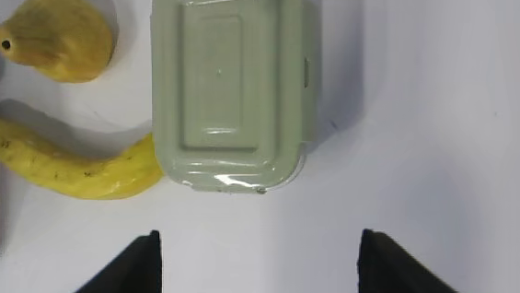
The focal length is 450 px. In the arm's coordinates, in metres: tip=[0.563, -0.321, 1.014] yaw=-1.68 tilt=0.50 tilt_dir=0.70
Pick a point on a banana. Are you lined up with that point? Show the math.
Banana: at (121, 176)
Where the gripper would land: (359, 180)
Gap right in the image ≈ -0.168 m
Gap up in the image ≈ 0.001 m
Image right, in the arm's axes = (cos(yaw), sin(yaw)) = (cos(-1.68), sin(-1.68)) = (-0.109, -0.994)
Image up, in the arm's axes = (-sin(yaw), cos(yaw)) = (0.994, -0.109)
Move = gap right · image right + gap up · image up = -0.168 · (-0.109, -0.994) + 0.001 · (0.994, -0.109) = (0.019, 0.167) m
Goal = tip + move = (0.563, -0.321) + (0.019, 0.167) = (0.582, -0.154) m
Length of the move = √(0.019² + 0.167²) = 0.168 m
Lined up (within 0.02 m)? 0.168 ≥ 0.02, so no
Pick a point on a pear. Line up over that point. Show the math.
Pear: at (55, 33)
Where the gripper would land: (359, 180)
Gap right in the image ≈ -0.204 m
Gap up in the image ≈ 0.102 m
Image right, in the arm's axes = (cos(yaw), sin(yaw)) = (cos(-1.68), sin(-1.68)) = (-0.109, -0.994)
Image up, in the arm's axes = (-sin(yaw), cos(yaw)) = (0.994, -0.109)
Move = gap right · image right + gap up · image up = -0.204 · (-0.109, -0.994) + 0.102 · (0.994, -0.109) = (0.124, 0.192) m
Goal = tip + move = (0.563, -0.321) + (0.124, 0.192) = (0.687, -0.129) m
Length of the move = √(0.124² + 0.192²) = 0.229 m
Lined up to begin with (within 0.02 m)? 0.229 ≥ 0.02, so no
